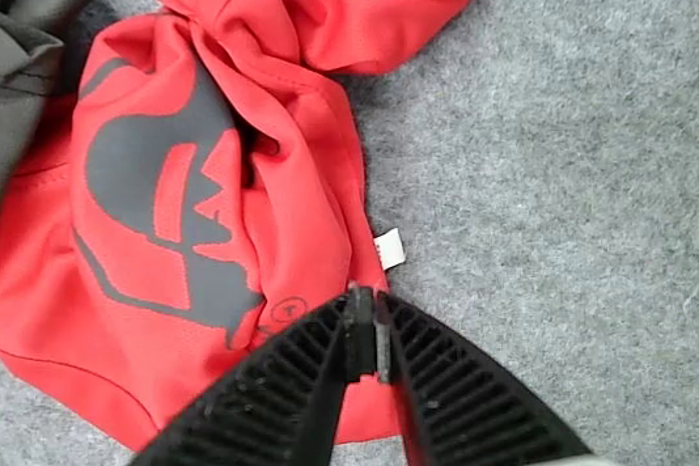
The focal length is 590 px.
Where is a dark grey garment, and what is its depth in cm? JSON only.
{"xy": [26, 17], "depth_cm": 19.2}
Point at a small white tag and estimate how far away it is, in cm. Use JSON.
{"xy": [388, 248], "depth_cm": 22.5}
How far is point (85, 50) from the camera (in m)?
0.216
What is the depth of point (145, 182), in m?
0.173
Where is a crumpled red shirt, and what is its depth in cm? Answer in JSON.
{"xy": [242, 162], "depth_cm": 17.7}
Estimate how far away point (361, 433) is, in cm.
22.4
